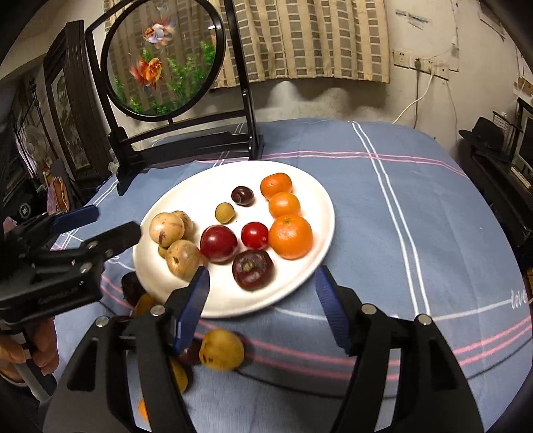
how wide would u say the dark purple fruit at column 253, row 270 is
1.6 in
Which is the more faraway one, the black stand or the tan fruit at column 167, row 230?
the black stand
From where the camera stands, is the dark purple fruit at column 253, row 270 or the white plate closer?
the dark purple fruit
